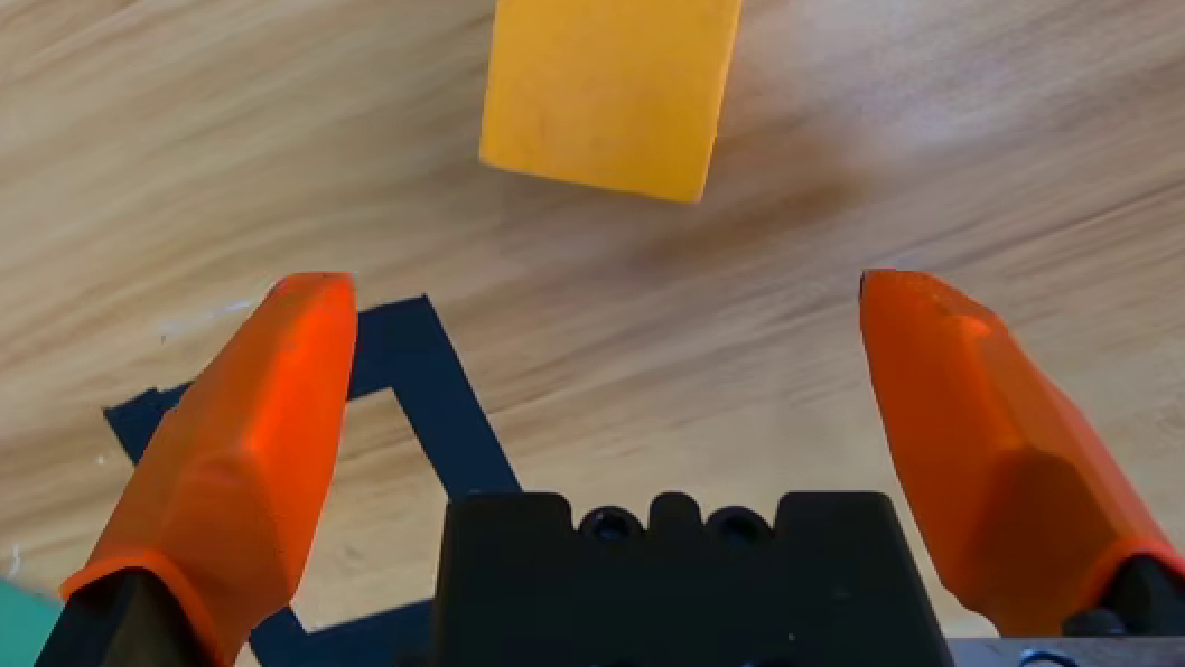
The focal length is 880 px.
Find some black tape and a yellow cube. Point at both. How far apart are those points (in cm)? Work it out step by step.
Black tape: pixel (406, 357), depth ≈ 21.7 cm
Yellow cube: pixel (610, 54), depth ≈ 14.7 cm
Offset across the image ≈ 7.6 cm
Depth offset = 21.7 - 14.7 = 7.0 cm
Total distance = sqrt(offset across the image^2 + depth offset^2) = sqrt(7.6^2 + 7.0^2) = 10.3 cm
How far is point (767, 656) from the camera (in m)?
0.068
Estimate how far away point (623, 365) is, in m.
0.209
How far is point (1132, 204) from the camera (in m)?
0.180
